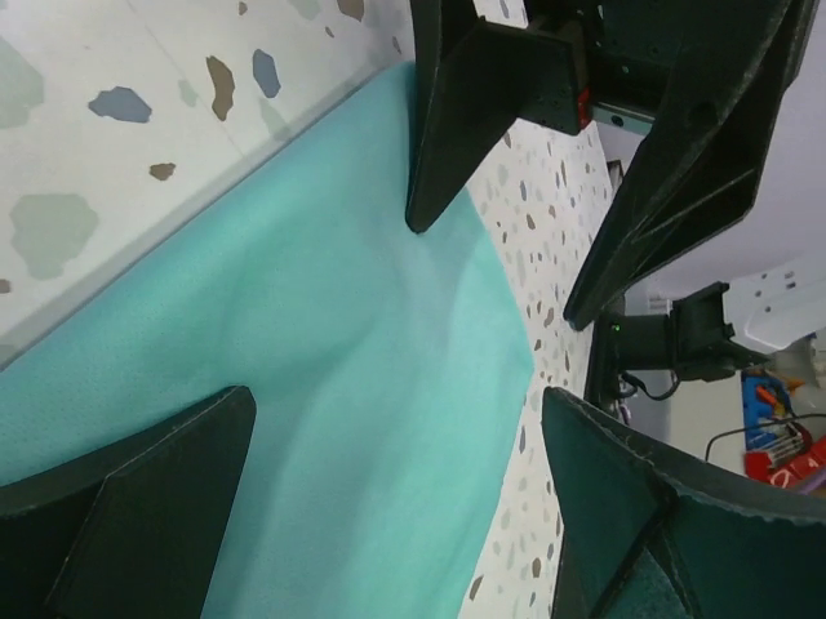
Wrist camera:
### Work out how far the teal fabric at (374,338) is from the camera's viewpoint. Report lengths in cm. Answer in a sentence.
Looking through the camera, the teal fabric at (374,338) is about 19.6 cm away.

